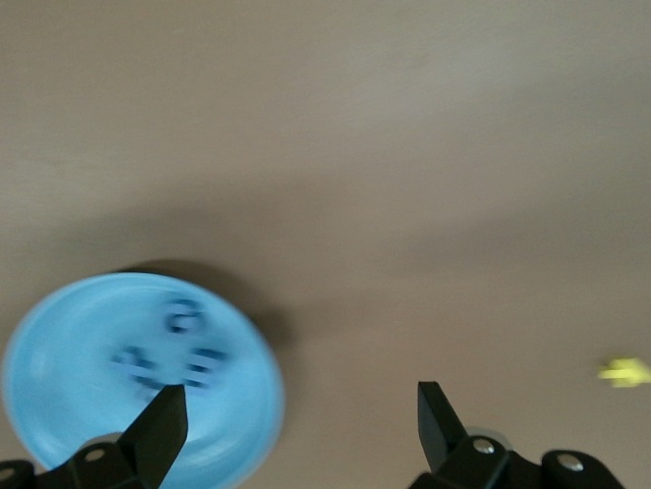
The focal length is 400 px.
**Question:** Give the depth of pixel (x=103, y=468) relative to the camera. Tell me briefly.
**Answer:** 0.097 m or so.

**Question:** What's the distance to pixel (x=595, y=170) from the camera position? Tell me briefly.
**Answer:** Looks like 0.293 m.

**Question:** Report the depth value at pixel (x=248, y=145). Tell me briefly.
**Answer:** 0.275 m from the camera.

